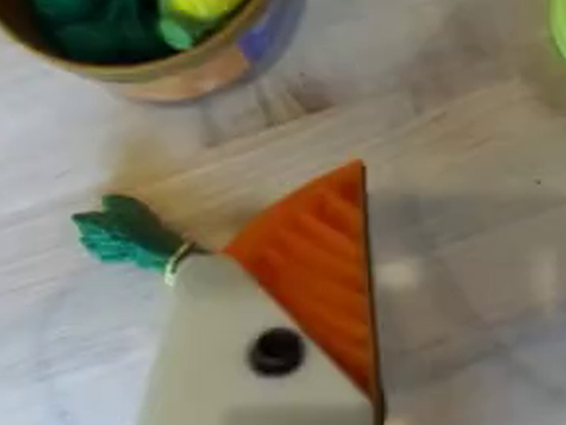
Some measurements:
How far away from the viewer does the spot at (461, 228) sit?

~0.385 m

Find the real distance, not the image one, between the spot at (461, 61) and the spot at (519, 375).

~0.179 m

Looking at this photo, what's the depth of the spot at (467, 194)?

~0.388 m

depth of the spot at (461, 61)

~0.404 m

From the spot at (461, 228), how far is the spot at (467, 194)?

~0.019 m

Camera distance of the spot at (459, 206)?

~0.387 m

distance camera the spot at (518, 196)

~0.385 m

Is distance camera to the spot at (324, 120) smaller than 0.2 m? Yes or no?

No

